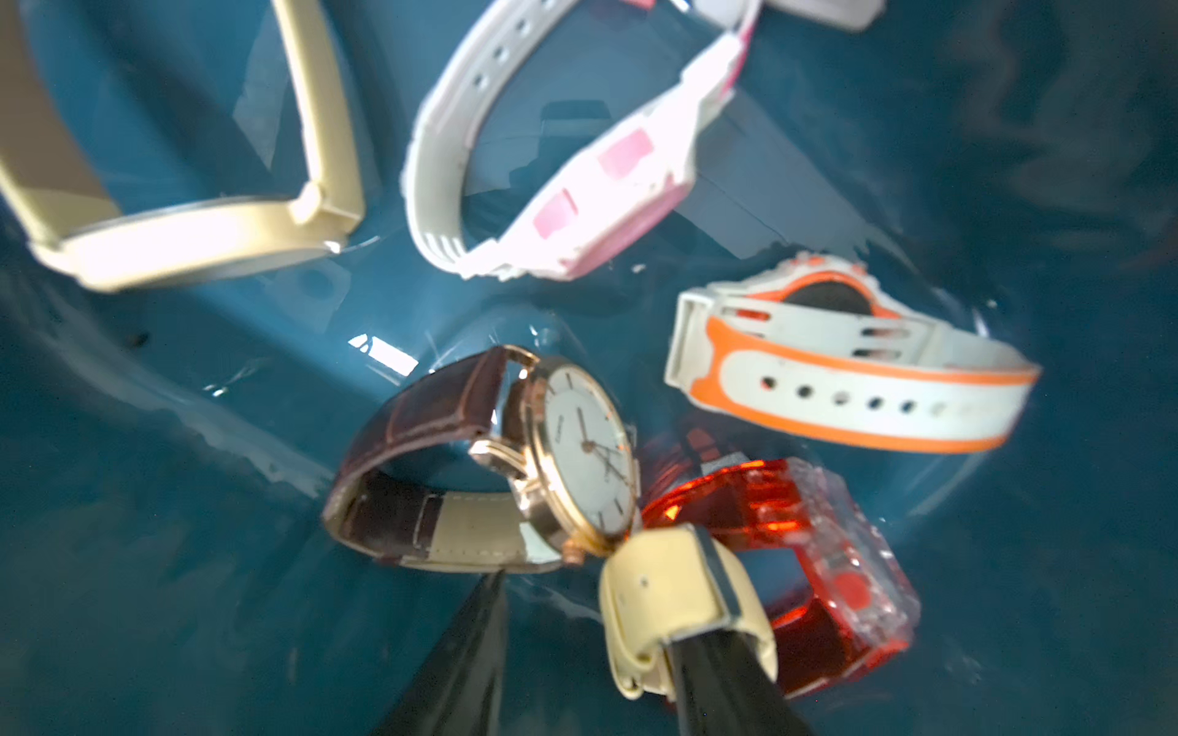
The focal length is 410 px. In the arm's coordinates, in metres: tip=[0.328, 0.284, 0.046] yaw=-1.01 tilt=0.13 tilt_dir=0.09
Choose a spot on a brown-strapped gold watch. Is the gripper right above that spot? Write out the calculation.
Brown-strapped gold watch: at (509, 459)
Where the gripper would land: (580, 513)
Offset right in the image ≈ -0.014 m
Offset up in the image ≈ 0.041 m
Image right, in the arm's axes = (cos(yaw), sin(yaw)) = (cos(-1.01), sin(-1.01)) = (0.532, -0.847)
Image up, in the arm's axes = (-sin(yaw), cos(yaw)) = (0.847, 0.532)
Move = offset right * image right + offset up * image up = -0.014 * (0.532, -0.847) + 0.041 * (0.847, 0.532) = (0.027, 0.034) m
Goal = tip + move = (0.328, 0.284) + (0.027, 0.034) = (0.355, 0.318) m
Length of the move = sqrt(0.027^2 + 0.034^2) = 0.043 m
Lined up (within 0.02 m)? 0.043 >= 0.02, so no
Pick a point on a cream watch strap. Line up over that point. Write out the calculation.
Cream watch strap: at (669, 586)
Where the gripper would land: (580, 513)
Offset right in the image ≈ 0.013 m
Offset up in the image ≈ 0.024 m (measured parallel to the ground, though from here the point appears below the landing spot)
Image right, in the arm's axes = (cos(yaw), sin(yaw)) = (cos(-1.01), sin(-1.01)) = (0.532, -0.847)
Image up, in the arm's axes = (-sin(yaw), cos(yaw)) = (0.847, 0.532)
Move = offset right * image right + offset up * image up = 0.013 * (0.532, -0.847) + 0.024 * (0.847, 0.532) = (0.027, 0.002) m
Goal = tip + move = (0.328, 0.284) + (0.027, 0.002) = (0.355, 0.286) m
Length of the move = sqrt(0.027^2 + 0.002^2) = 0.027 m
Lined up before the move (within 0.02 m)? 0.027 >= 0.02, so no
